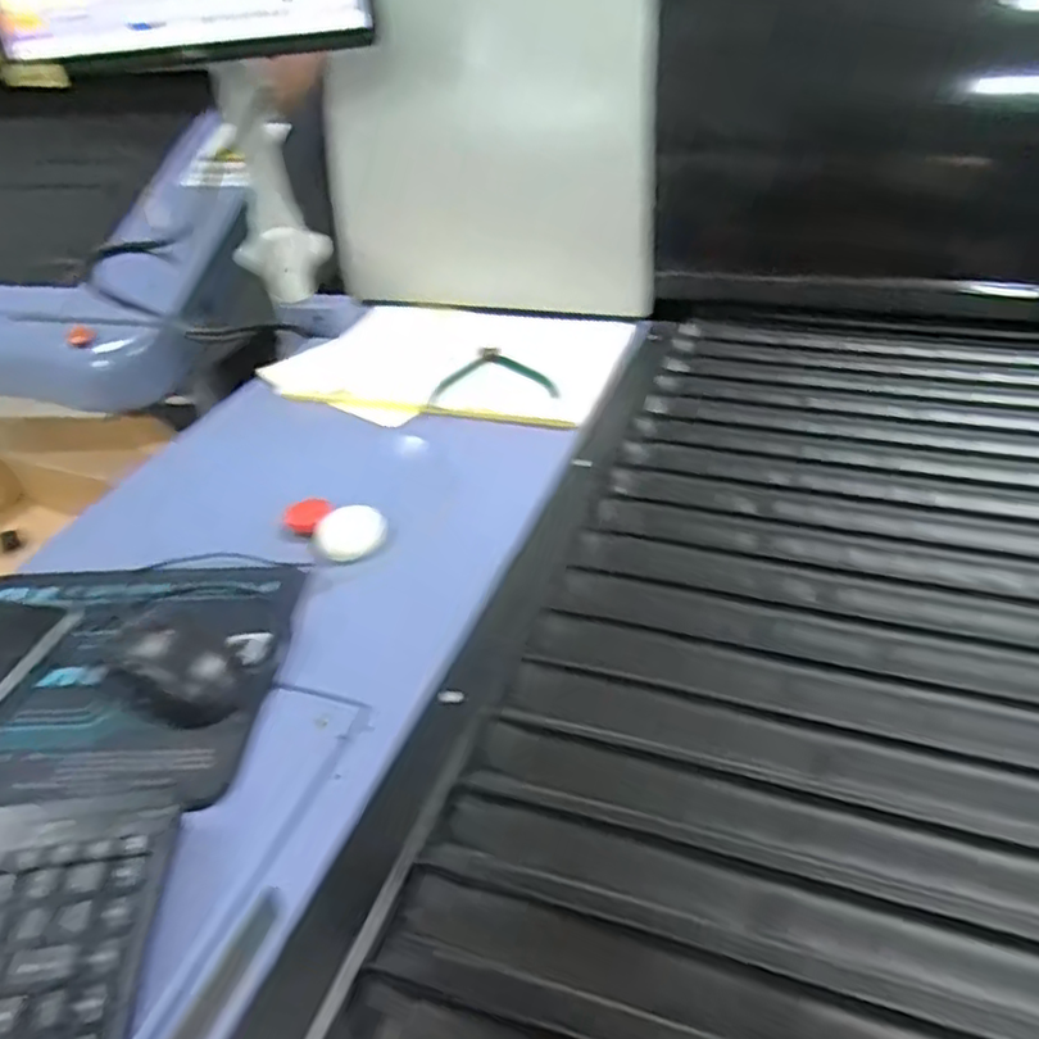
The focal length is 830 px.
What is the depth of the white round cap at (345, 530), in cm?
66.8
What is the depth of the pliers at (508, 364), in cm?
83.3
